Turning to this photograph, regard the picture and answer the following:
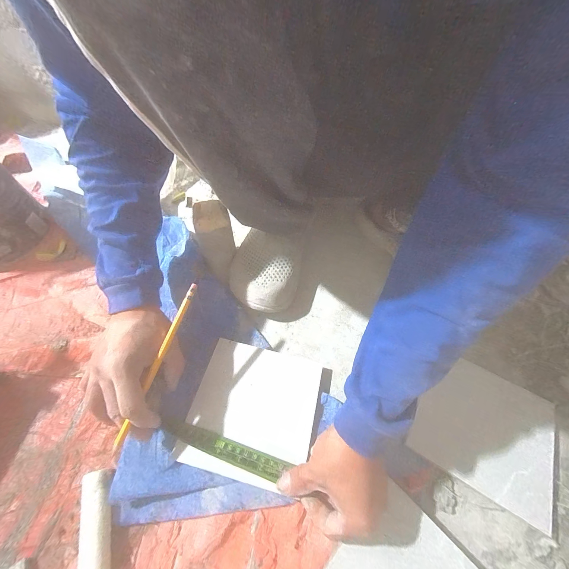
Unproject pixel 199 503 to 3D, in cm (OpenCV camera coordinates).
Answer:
(-9.0, 22.9, 27.8)

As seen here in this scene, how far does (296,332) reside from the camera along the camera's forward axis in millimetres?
398

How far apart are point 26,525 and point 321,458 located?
12.21 inches

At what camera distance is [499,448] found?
1.003 ft

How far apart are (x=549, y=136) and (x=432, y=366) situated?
169mm

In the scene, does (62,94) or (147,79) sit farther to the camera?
(62,94)

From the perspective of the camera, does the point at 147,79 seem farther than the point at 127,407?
No

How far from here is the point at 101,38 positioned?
0.410ft

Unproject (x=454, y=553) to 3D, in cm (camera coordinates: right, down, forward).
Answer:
(16.3, 25.8, 25.4)

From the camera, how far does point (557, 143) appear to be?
159 mm

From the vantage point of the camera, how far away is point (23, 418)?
0.35 meters

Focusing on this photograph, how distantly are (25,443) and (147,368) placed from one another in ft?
0.62

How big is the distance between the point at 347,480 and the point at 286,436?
0.336ft

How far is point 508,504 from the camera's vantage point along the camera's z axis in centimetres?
27.6

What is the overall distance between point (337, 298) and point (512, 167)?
11.21 inches

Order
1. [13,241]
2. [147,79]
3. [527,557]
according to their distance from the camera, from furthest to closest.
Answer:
1. [13,241]
2. [527,557]
3. [147,79]

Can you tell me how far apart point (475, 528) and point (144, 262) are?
1.501 ft

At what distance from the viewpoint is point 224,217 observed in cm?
39.6

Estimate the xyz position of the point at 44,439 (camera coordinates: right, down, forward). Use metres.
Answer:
(-0.283, 0.183, 0.313)

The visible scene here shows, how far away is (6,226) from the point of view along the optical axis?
0.44m

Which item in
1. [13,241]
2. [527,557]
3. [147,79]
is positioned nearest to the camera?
[147,79]

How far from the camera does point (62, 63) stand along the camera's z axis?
23.1 cm

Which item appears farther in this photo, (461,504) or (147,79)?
(461,504)
